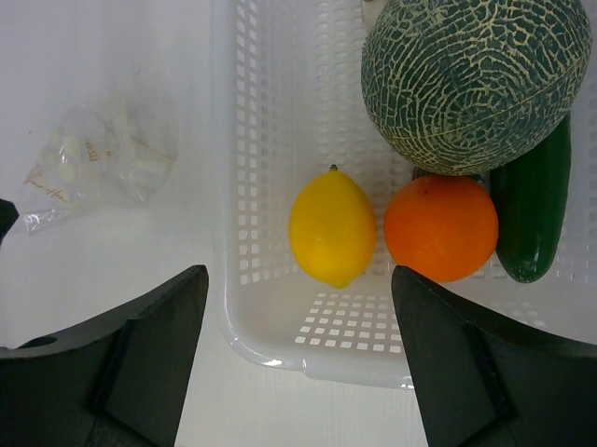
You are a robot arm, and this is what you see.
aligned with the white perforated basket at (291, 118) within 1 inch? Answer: no
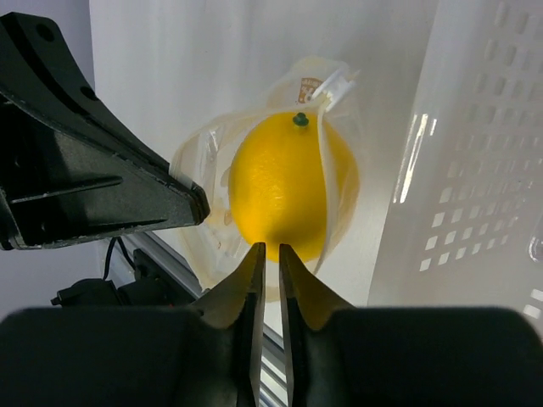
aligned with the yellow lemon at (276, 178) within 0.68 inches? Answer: no
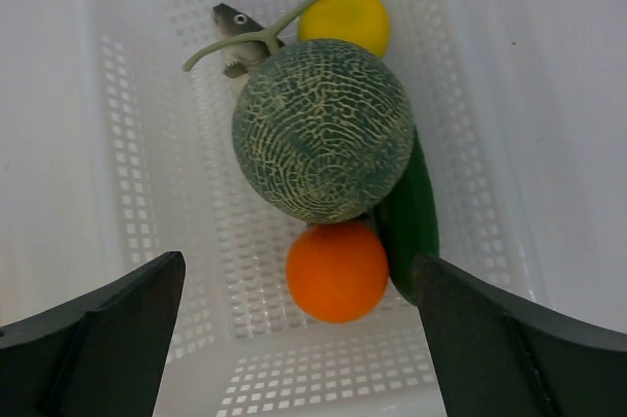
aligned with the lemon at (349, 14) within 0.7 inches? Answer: no
